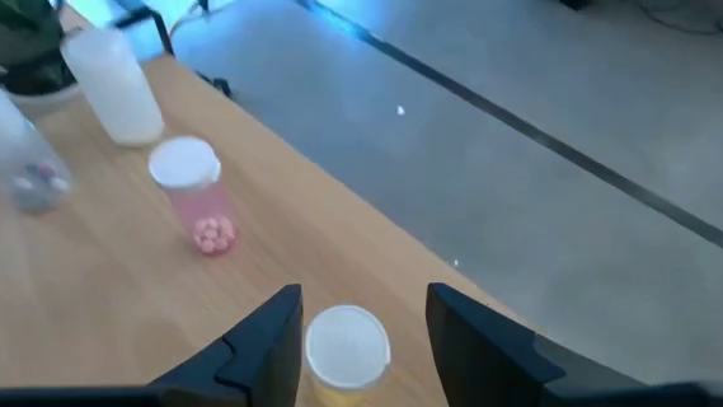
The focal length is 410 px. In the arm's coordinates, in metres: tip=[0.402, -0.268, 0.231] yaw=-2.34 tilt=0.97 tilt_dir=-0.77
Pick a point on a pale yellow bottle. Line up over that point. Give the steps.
Pale yellow bottle: at (343, 363)
Spot straight below the gripper: (366, 331)
Error right in the image ≈ -0.008 m
Error up in the image ≈ -0.009 m
Image right, in the arm's axes = (cos(yaw), sin(yaw)) = (cos(-2.34), sin(-2.34)) = (-0.696, -0.718)
Image up, in the arm's axes = (-sin(yaw), cos(yaw)) = (0.718, -0.696)
Move = error right · image right + error up · image up = -0.008 · (-0.696, -0.718) + (-0.009) · (0.718, -0.696) = (-0.001, 0.012) m
Target = tip + move = (0.402, -0.268) + (-0.001, 0.012) = (0.401, -0.256) m
Length of the move = √((-0.001)² + 0.012²) = 0.012 m
Lined up before moving (within 0.02 m)? 0.012 < 0.02, so yes
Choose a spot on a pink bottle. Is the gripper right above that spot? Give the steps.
Pink bottle: at (200, 204)
Spot straight below the gripper: (366, 331)
Error right in the image ≈ -0.069 m
Error up in the image ≈ 0.064 m
Image right, in the arm's axes = (cos(yaw), sin(yaw)) = (cos(-2.34), sin(-2.34)) = (-0.696, -0.718)
Image up, in the arm's axes = (-sin(yaw), cos(yaw)) = (0.718, -0.696)
Move = error right · image right + error up · image up = -0.069 · (-0.696, -0.718) + 0.064 · (0.718, -0.696) = (0.094, 0.005) m
Target = tip + move = (0.402, -0.268) + (0.094, 0.005) = (0.496, -0.263) m
Length of the move = √(0.094² + 0.005²) = 0.094 m
Lined up (within 0.02 m)? 0.094 ≥ 0.02, so no
